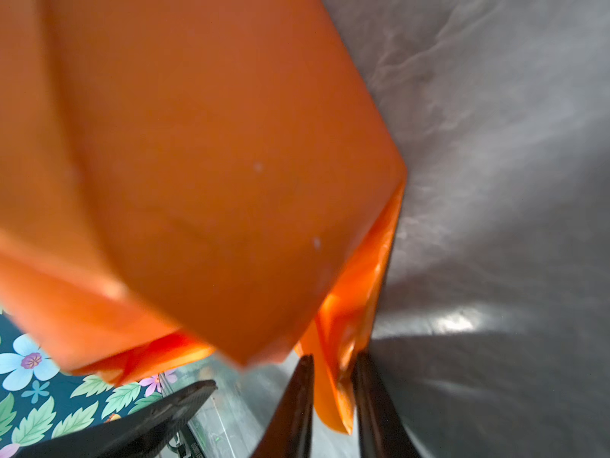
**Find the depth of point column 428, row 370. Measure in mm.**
76mm

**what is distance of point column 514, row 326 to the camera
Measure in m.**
0.055m

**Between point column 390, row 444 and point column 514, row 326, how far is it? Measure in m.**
0.040m

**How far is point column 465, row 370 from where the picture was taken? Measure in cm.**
6.7cm

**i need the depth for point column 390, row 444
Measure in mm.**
62mm

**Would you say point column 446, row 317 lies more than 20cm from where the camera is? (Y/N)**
N

